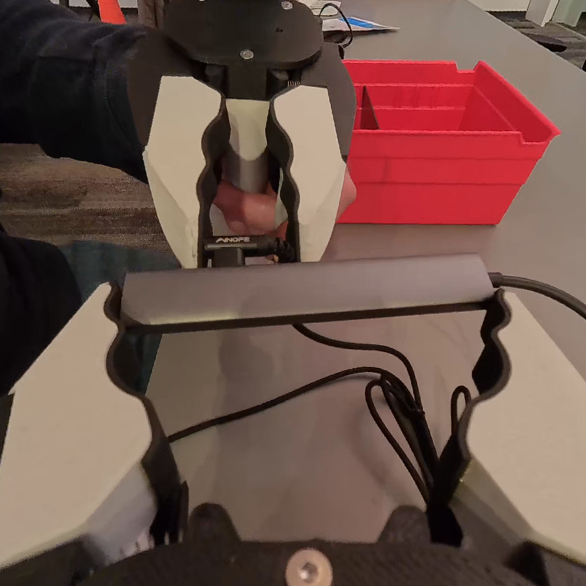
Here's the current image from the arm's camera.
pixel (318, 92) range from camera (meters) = 0.177
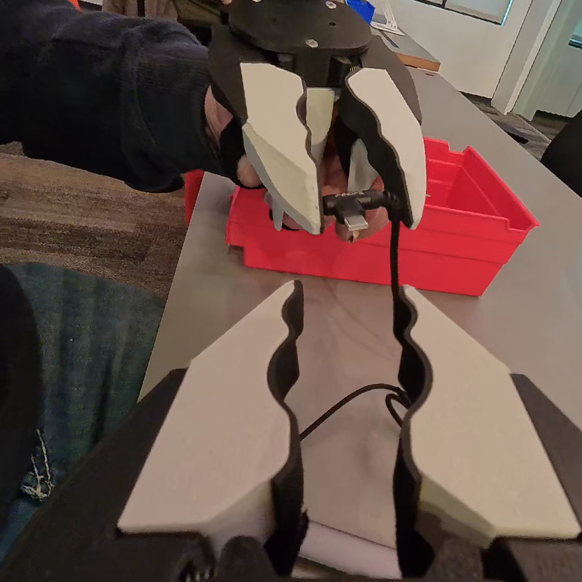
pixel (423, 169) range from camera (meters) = 0.184
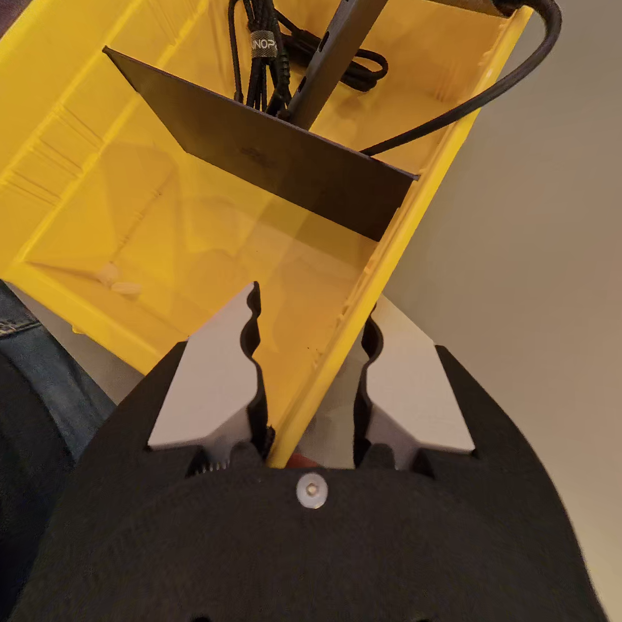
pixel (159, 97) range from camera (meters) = 0.158
